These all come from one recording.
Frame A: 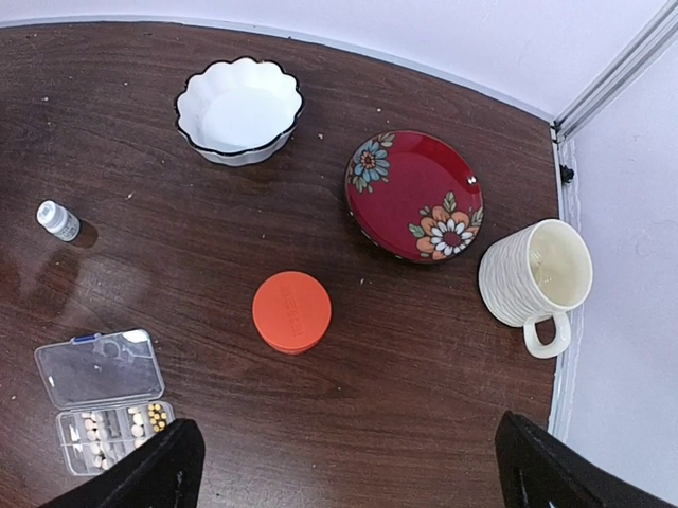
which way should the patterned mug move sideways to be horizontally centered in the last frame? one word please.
left

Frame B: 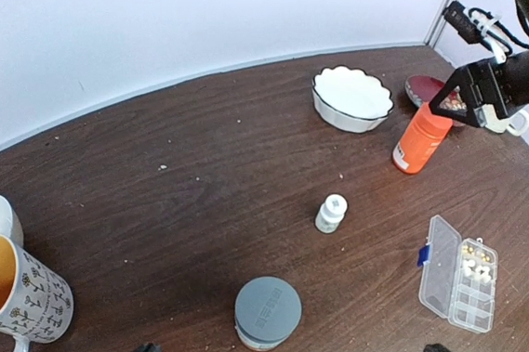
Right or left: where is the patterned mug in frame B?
left

